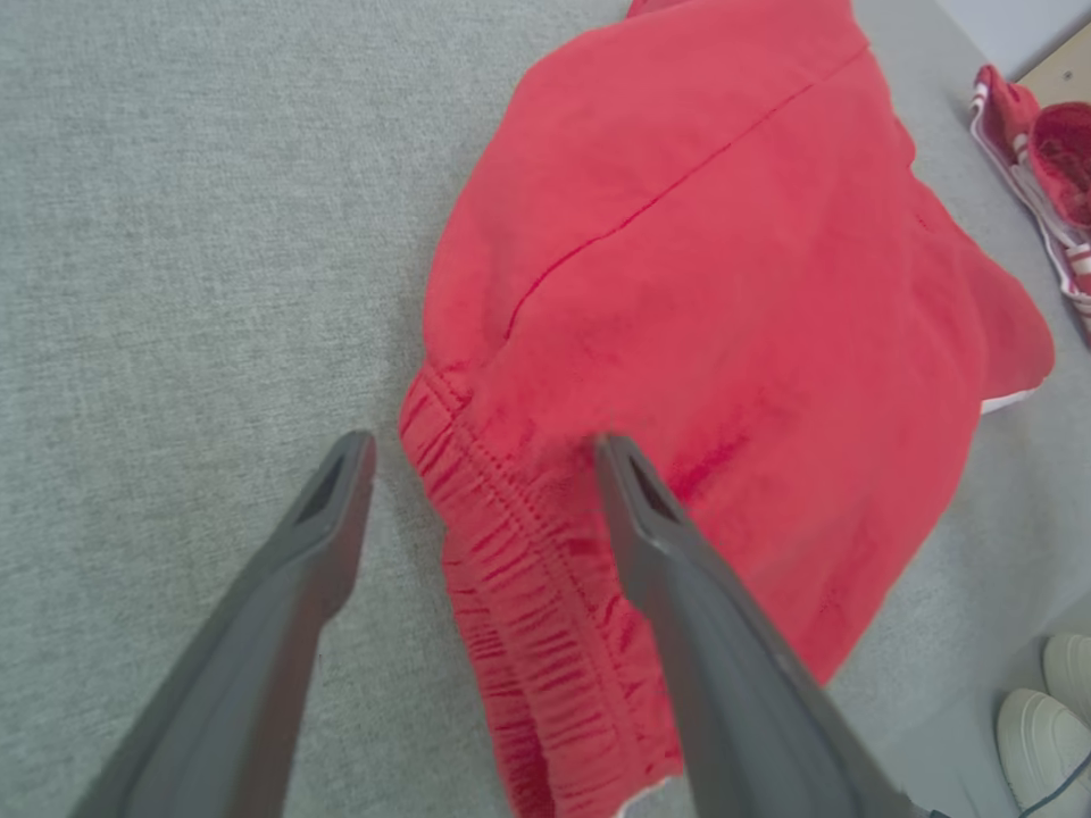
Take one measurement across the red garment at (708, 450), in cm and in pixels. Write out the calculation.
Actual size ≈ 17.2 cm
Edge pixels: (504, 118), (839, 662)
Apparent size = sqrt((839 - 504)^2 + (662 - 118)^2) = 639 px
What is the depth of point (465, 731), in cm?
13.5
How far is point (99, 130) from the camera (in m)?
0.147
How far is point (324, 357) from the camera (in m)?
0.146
